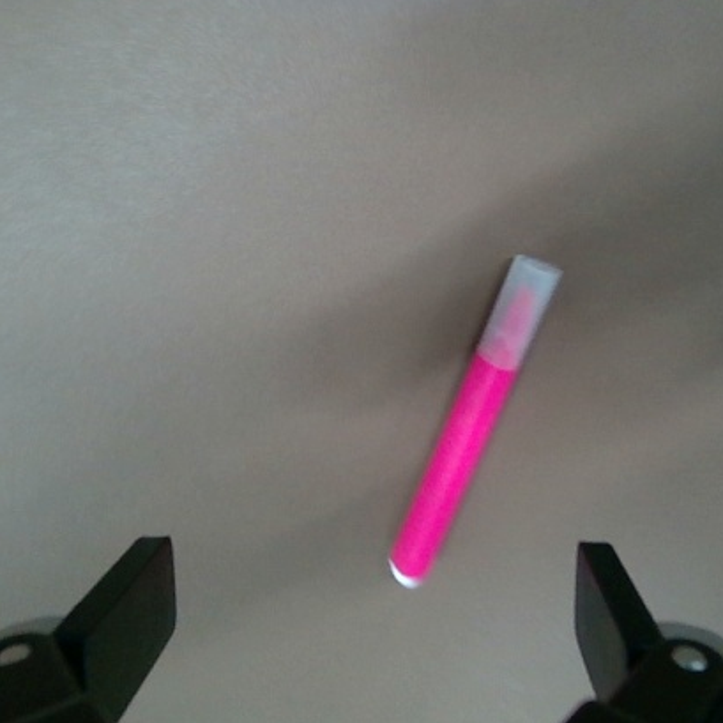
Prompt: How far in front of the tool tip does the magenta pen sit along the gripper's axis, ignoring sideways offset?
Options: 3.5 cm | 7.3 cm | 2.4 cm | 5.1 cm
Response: 7.3 cm

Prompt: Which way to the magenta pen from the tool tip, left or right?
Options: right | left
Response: right

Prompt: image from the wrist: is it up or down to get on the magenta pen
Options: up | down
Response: up

